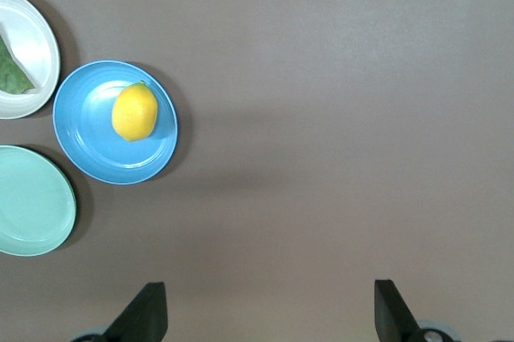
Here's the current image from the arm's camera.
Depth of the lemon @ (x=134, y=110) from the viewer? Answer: ~0.516 m
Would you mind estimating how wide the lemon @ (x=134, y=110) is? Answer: ~0.070 m
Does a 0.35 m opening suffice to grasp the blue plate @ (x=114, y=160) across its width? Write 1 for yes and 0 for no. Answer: 1
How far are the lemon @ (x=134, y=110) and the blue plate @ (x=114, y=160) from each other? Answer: ~0.123 m
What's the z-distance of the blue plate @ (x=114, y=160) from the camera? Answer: ~0.588 m
